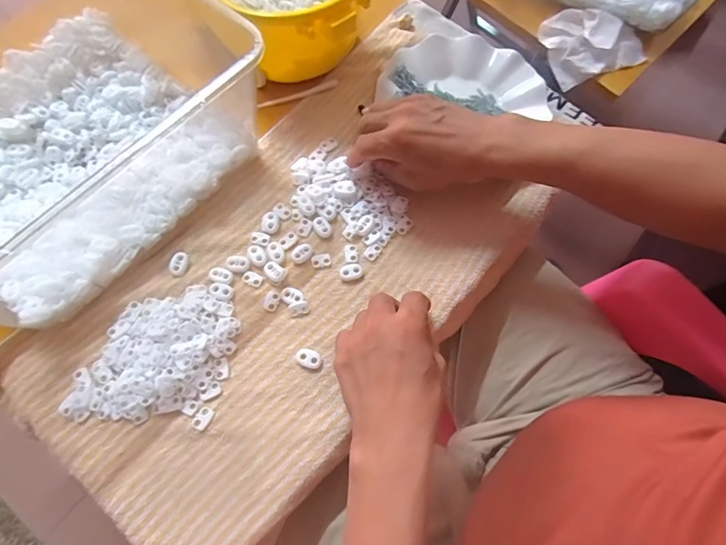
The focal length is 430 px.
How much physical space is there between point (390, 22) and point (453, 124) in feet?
0.802

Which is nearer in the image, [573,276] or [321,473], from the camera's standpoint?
[321,473]

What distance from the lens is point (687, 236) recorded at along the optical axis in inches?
14.43

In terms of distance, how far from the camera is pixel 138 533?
333mm

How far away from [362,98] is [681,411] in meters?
0.419

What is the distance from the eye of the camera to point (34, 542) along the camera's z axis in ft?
2.474

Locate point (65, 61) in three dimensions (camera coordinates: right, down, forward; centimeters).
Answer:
(-30.9, -21.9, 44.7)

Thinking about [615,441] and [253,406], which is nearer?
[615,441]

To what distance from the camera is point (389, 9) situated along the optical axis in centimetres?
55.7

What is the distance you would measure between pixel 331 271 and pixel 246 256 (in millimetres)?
82

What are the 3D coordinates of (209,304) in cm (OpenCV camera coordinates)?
(-14.0, 2.9, 39.1)

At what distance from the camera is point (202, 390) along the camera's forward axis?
1.209 ft

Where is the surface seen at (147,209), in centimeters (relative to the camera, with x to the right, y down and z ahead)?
(-19.8, -5.8, 39.6)

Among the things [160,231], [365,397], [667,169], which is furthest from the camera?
[160,231]

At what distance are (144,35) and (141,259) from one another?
1.263 metres

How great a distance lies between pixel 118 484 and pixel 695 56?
1629 millimetres

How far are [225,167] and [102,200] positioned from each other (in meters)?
0.116

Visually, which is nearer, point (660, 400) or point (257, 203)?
point (660, 400)

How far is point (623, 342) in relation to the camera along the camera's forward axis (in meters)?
0.465

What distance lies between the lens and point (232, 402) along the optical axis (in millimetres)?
369

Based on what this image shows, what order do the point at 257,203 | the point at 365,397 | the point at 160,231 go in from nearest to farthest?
the point at 365,397
the point at 160,231
the point at 257,203

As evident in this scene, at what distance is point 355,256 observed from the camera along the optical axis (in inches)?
16.51

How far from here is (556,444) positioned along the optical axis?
346mm
